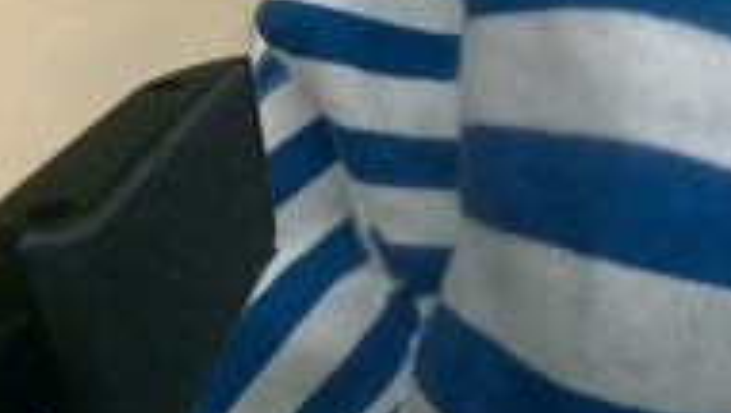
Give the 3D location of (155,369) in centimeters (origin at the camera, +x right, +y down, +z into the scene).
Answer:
(-1.9, 1.5, 8.4)

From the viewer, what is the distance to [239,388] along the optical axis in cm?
15.7

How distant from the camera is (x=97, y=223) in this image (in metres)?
0.075

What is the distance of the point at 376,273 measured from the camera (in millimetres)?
163

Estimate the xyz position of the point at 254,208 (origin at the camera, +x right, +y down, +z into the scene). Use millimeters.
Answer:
(-13, 0, 105)

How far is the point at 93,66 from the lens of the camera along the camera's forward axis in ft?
0.618

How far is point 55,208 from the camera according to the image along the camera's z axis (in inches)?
3.10

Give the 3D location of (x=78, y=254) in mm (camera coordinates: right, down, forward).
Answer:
(-23, 4, 74)

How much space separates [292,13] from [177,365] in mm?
79

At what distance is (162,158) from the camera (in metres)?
0.085

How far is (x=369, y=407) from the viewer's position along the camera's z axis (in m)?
0.160

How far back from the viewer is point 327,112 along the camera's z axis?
152 mm

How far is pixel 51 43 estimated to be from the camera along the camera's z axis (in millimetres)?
191
